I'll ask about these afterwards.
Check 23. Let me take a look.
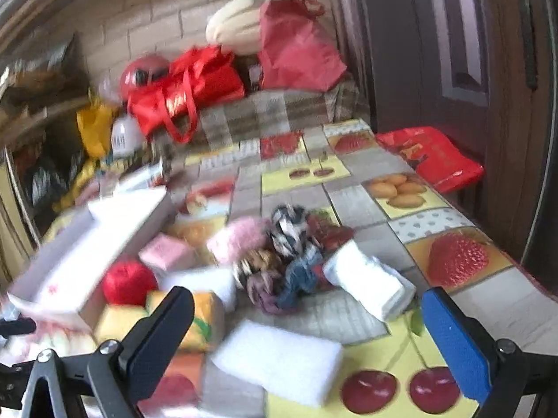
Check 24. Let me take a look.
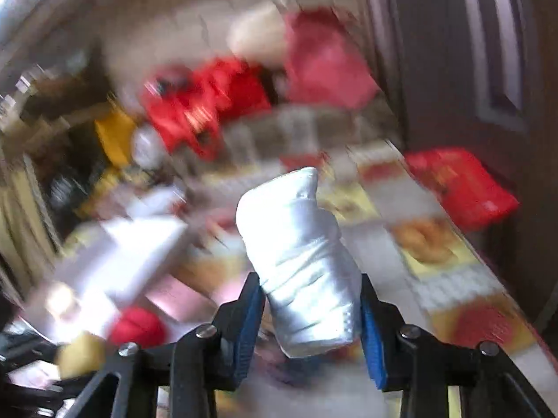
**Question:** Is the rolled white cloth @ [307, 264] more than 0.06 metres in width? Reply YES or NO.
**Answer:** NO.

